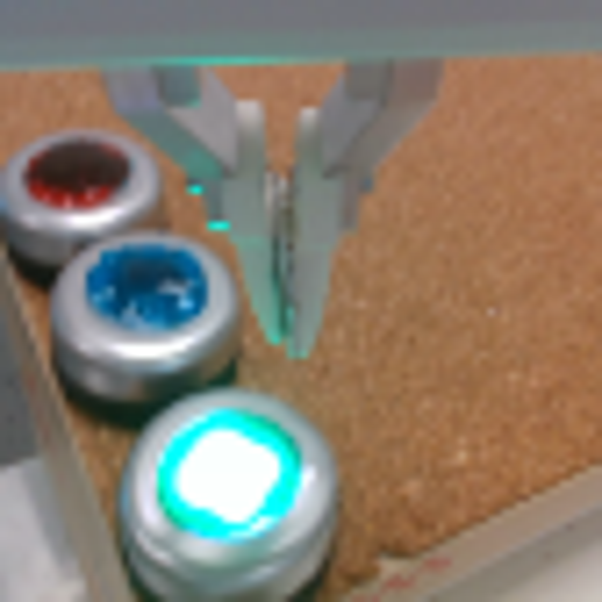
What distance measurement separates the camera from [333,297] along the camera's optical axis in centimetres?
33.6

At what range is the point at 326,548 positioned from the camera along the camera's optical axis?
0.23 metres

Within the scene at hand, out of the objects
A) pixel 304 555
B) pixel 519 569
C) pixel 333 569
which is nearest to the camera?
pixel 304 555

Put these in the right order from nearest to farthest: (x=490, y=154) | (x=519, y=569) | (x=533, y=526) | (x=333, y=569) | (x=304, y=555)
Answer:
(x=304, y=555)
(x=333, y=569)
(x=533, y=526)
(x=519, y=569)
(x=490, y=154)

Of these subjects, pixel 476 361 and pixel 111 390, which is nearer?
pixel 111 390

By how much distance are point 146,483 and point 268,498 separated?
0.04 m

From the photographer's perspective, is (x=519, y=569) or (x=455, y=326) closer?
(x=455, y=326)

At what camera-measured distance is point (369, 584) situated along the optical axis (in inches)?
9.92

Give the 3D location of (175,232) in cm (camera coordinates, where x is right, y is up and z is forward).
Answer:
(-6.3, 3.3, 35.7)

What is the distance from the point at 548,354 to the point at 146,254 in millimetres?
174

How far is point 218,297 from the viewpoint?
27.7 centimetres

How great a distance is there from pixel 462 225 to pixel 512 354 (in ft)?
0.27

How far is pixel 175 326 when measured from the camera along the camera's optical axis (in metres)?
0.27

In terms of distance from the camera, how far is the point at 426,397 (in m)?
0.30

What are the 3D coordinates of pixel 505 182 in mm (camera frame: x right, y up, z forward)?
(106, 65, 407)

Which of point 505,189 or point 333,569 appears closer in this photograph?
point 333,569

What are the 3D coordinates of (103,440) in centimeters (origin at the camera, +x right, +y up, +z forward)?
(-7.4, -5.0, 27.5)

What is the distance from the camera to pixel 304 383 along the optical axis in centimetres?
30.2

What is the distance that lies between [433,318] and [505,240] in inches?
2.78

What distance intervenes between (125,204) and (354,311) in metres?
0.11

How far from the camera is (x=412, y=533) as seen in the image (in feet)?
0.86

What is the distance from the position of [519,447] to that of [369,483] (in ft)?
0.20

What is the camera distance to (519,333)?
0.33 metres
